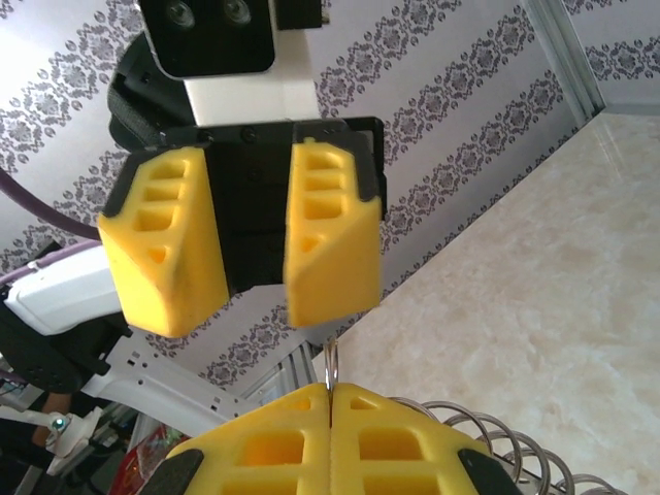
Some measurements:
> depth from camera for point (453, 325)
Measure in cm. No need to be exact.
Around 61 cm.
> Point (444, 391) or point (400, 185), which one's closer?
Point (444, 391).
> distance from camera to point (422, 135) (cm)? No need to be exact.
Around 75 cm.
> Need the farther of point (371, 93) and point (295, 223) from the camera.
Point (371, 93).
